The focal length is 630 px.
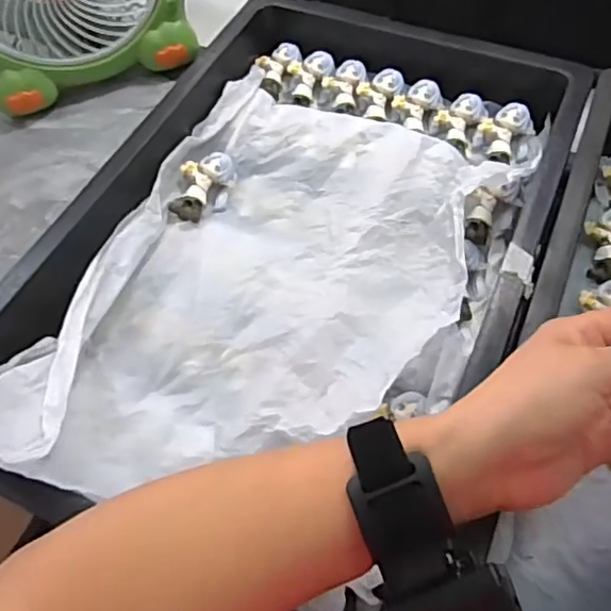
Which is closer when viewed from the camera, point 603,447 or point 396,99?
point 603,447

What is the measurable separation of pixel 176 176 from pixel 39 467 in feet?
0.750

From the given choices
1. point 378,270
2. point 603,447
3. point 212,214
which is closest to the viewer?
point 603,447

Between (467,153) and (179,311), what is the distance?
265mm

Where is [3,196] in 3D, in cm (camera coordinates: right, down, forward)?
(-26.7, -10.2, 56.6)

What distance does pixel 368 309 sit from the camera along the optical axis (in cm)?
41.8

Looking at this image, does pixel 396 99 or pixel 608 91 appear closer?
pixel 608 91

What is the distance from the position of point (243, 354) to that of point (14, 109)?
0.353 metres

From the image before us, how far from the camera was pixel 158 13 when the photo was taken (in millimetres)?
569

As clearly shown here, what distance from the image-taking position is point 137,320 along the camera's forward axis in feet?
1.508

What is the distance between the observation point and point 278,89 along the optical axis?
54.6 cm

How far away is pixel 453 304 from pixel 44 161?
415mm

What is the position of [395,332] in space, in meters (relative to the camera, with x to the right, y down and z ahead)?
(0.059, 0.014, 0.409)

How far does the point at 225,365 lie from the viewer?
17.22 inches

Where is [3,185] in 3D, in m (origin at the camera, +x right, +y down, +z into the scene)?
(-0.272, -0.114, 0.574)

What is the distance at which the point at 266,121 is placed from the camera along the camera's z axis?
509 millimetres

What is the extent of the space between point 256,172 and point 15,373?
22.8cm

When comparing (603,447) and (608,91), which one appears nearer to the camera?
(603,447)

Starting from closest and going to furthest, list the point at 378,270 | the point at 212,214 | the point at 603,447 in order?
the point at 603,447 < the point at 378,270 < the point at 212,214

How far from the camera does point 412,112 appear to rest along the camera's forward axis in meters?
0.512

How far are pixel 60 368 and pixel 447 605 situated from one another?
243mm

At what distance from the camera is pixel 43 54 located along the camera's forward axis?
574 mm

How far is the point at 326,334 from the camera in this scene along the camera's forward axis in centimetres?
40.7
